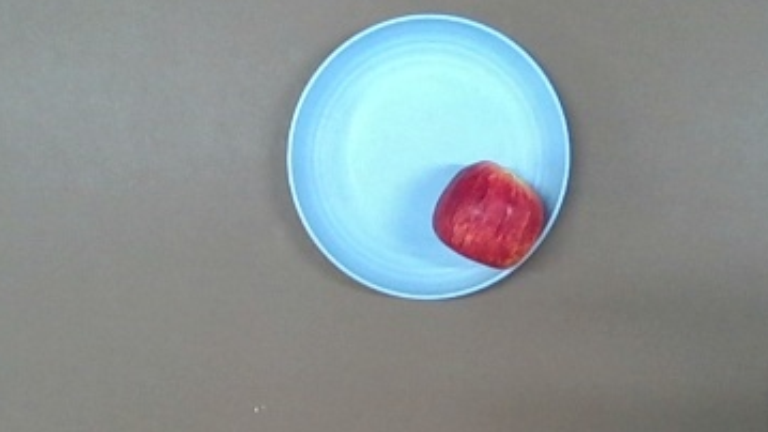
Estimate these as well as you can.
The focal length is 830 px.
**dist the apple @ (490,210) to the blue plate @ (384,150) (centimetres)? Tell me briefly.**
~9.6cm

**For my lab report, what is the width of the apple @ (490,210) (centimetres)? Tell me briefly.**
Approximately 7.6cm.

